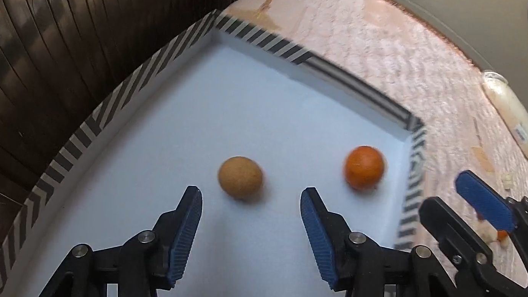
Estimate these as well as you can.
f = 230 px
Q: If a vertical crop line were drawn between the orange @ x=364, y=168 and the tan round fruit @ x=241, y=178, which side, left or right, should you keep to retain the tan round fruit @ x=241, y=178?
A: left
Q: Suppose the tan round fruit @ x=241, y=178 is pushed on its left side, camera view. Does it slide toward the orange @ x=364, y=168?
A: yes
